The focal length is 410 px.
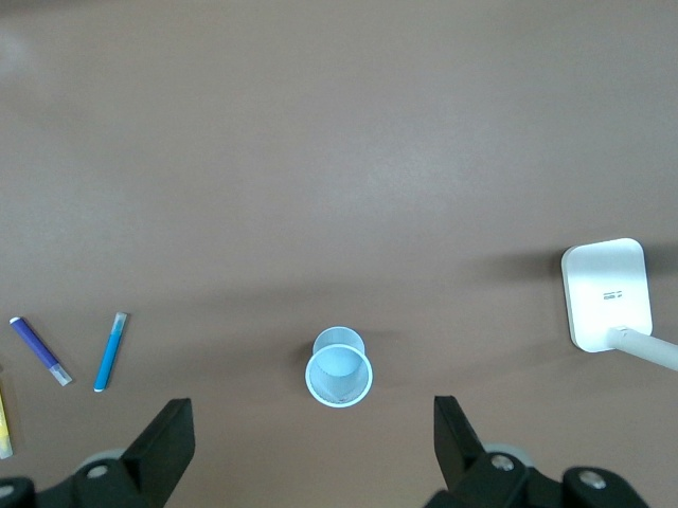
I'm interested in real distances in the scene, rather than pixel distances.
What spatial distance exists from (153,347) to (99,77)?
1.394 feet

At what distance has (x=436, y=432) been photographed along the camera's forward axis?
0.147 metres

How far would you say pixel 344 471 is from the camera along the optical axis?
0.667 meters

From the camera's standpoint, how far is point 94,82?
24.28 inches

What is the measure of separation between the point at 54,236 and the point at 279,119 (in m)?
0.399

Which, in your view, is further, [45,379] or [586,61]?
[45,379]

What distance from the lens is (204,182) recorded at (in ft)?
2.061

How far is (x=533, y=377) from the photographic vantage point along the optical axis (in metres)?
0.648

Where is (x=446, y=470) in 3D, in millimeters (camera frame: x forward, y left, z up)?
(134, -35, -71)

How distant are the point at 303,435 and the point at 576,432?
1.449ft

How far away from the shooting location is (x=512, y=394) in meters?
0.651

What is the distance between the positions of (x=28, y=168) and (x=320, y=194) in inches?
17.97

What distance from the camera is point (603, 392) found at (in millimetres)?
649

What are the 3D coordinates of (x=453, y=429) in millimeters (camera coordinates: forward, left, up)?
(124, -34, -53)

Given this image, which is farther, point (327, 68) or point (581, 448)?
point (581, 448)

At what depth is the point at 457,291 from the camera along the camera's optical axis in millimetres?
638

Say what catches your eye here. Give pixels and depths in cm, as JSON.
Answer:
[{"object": "blue cup", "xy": [339, 373], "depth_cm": 63.8}, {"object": "blue marker", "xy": [110, 351], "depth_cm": 64.1}]
